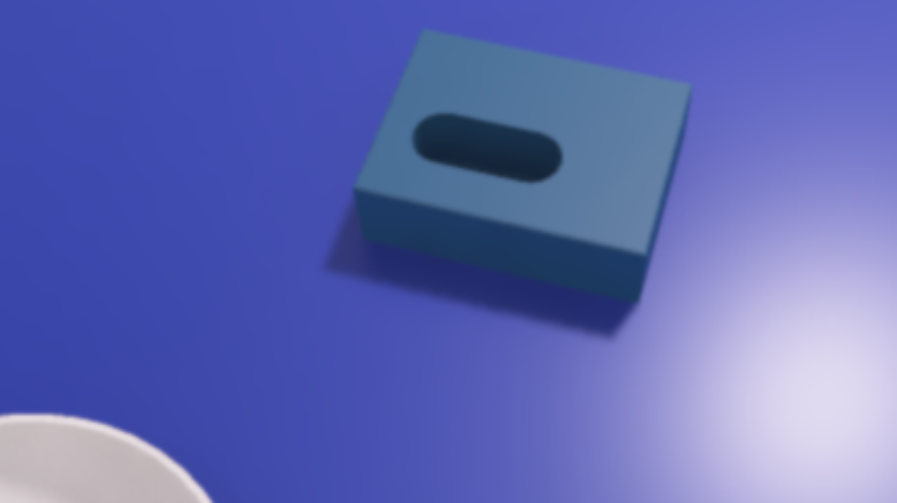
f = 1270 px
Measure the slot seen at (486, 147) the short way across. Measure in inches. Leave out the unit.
0.6

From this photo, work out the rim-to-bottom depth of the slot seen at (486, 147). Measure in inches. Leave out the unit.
0.7

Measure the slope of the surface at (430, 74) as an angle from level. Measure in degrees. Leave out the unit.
0

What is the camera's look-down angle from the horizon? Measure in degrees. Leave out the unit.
56

